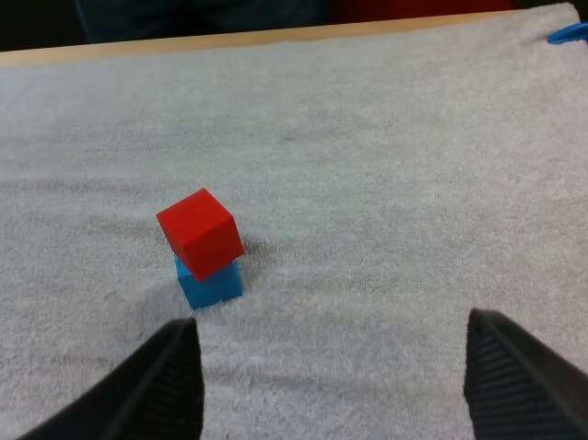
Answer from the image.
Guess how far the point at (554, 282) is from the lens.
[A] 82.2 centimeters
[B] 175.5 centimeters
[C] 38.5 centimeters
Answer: [C]
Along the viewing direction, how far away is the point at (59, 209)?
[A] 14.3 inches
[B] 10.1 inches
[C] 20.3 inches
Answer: [C]
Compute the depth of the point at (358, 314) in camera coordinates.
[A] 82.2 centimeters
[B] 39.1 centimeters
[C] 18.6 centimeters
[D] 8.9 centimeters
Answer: [B]
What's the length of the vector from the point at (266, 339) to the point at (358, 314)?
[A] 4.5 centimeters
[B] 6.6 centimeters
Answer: [B]
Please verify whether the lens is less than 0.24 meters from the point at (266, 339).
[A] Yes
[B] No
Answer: [B]
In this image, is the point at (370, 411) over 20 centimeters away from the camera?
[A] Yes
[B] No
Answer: [A]
